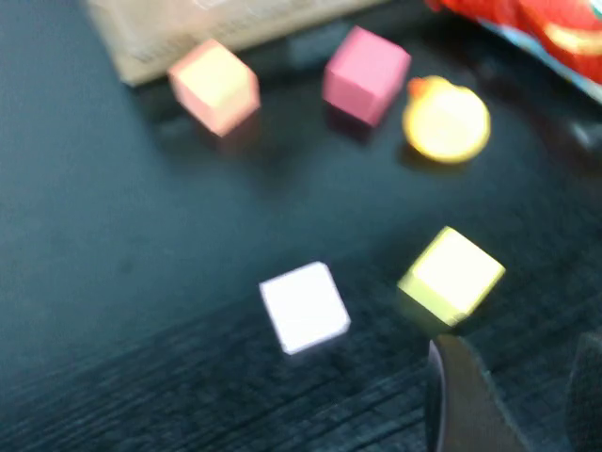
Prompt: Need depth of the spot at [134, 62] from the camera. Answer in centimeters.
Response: 37

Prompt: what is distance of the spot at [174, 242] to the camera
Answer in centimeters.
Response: 35

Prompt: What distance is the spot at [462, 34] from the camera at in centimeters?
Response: 40

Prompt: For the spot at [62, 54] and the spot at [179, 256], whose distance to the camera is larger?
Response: spot at [62, 54]

